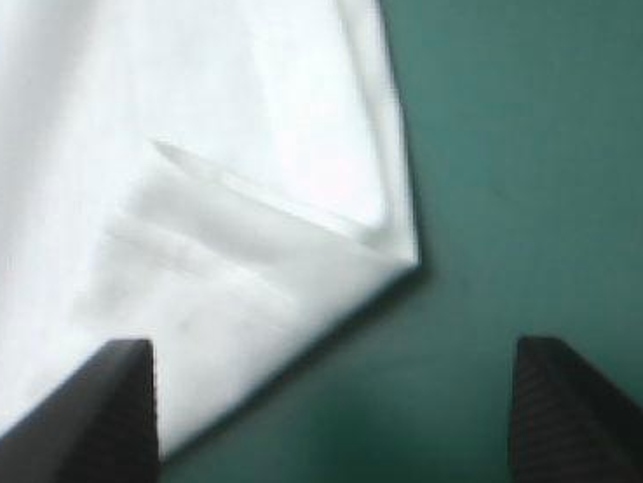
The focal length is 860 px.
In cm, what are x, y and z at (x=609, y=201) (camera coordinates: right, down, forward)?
(5.2, -0.7, 15.5)

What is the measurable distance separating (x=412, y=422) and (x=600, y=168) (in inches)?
2.27

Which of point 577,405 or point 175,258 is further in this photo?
point 175,258

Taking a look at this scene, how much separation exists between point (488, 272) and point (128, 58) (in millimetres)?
95

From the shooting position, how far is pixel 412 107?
0.171m

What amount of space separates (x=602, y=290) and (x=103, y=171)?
4.19 inches

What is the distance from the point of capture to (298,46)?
18.0 cm

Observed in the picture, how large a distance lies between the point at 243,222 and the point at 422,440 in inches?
2.13

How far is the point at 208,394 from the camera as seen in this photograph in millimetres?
170

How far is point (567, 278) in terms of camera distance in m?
0.155

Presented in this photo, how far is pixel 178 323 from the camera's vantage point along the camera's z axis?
0.572 feet

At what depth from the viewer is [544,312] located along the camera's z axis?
155 mm

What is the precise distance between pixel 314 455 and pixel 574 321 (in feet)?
0.174

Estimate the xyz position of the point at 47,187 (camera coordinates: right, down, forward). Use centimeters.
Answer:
(-6.1, -1.2, 19.2)

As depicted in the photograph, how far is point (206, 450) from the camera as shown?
170 millimetres

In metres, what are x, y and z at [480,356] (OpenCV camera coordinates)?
(0.029, 0.021, 0.157)

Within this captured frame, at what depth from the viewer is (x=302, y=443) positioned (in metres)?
0.164

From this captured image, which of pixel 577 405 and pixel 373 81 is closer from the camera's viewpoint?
pixel 577 405

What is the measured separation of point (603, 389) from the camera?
100 mm

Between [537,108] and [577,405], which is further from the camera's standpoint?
[537,108]

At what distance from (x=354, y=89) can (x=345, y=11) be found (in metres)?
0.019
